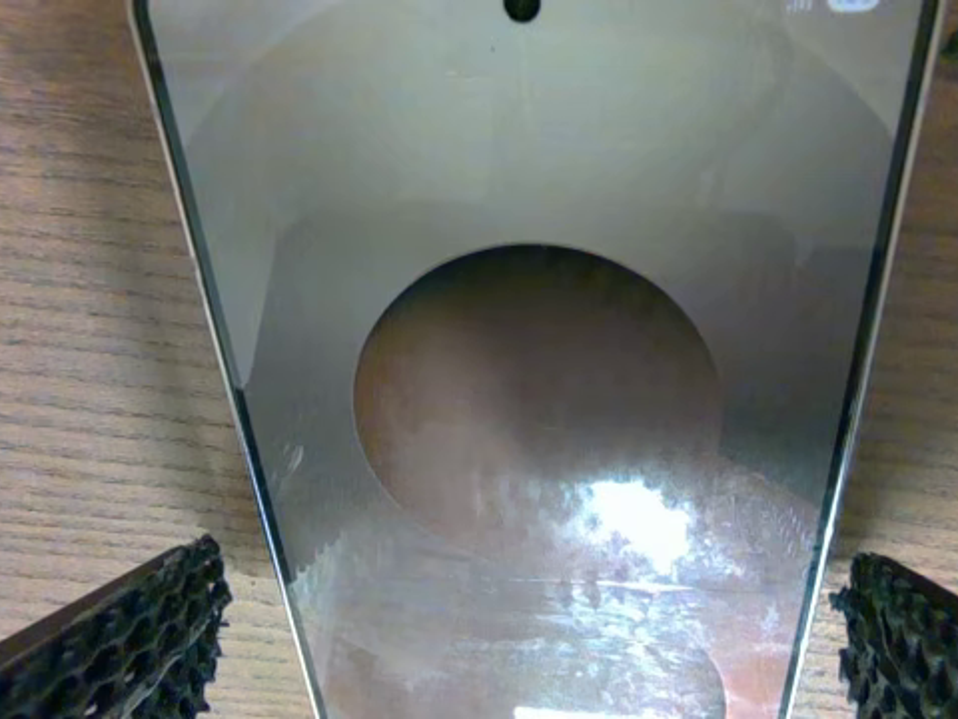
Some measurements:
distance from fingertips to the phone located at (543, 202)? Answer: Something like 5.7 centimetres.
